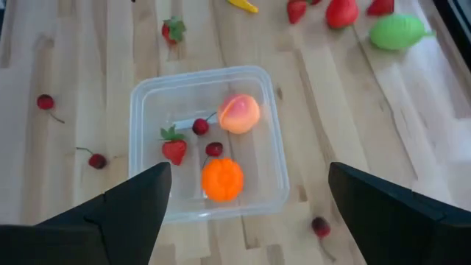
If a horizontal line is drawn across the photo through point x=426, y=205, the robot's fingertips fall above it.
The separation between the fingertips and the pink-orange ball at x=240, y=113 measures 19.1 centimeters.
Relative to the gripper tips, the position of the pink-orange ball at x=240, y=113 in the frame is higher.
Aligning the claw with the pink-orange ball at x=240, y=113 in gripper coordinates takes 0.4 centimeters left and 2.7 centimeters down.
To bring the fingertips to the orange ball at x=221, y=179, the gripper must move 2.6 centimeters left, 9.4 centimeters down and 14.6 centimeters forward.
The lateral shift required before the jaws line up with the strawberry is 9.0 centimeters left.
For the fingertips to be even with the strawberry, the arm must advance 18.8 centimeters.
